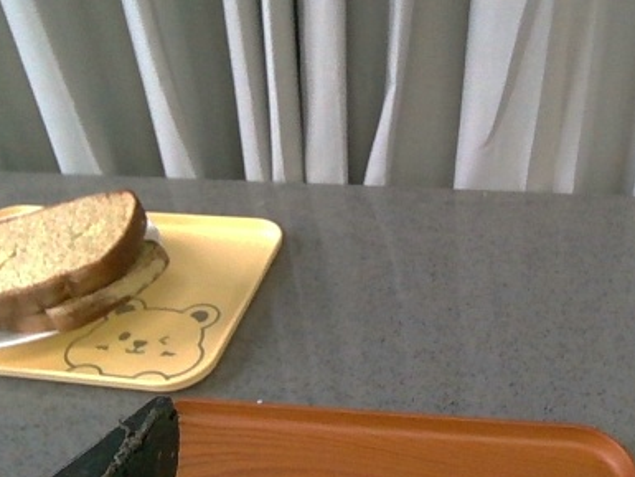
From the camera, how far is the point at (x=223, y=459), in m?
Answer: 0.397
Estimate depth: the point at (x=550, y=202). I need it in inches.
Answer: 25.2
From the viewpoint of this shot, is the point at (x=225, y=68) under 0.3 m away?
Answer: Nope.
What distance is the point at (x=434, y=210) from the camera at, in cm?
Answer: 64.4
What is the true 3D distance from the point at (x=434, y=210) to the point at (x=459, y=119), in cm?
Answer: 9.9
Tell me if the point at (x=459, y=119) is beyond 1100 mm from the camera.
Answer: Nope.
